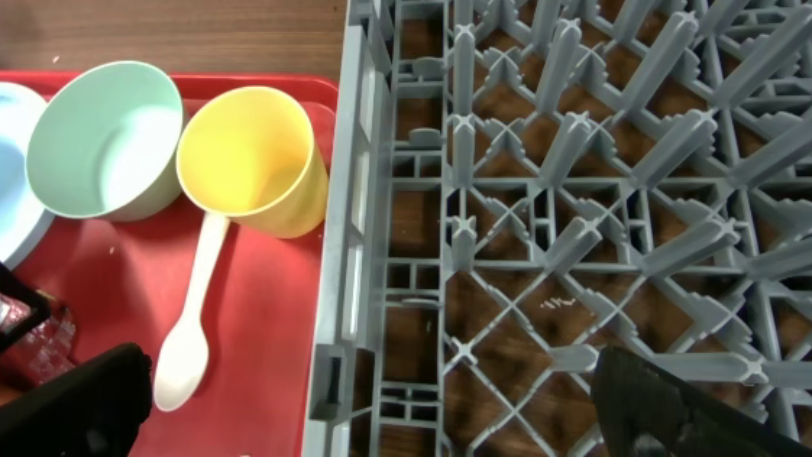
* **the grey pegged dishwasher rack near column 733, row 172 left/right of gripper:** right
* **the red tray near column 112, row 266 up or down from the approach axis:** down
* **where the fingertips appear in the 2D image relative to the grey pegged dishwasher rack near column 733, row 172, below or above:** below
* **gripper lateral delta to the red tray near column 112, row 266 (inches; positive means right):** -7.3
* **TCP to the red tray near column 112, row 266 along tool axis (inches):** 8.3
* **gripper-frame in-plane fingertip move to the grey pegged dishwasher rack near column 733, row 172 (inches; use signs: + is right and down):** 8.1, 1.1
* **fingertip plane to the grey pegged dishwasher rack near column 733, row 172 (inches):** 6.9
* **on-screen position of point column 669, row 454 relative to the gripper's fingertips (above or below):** below
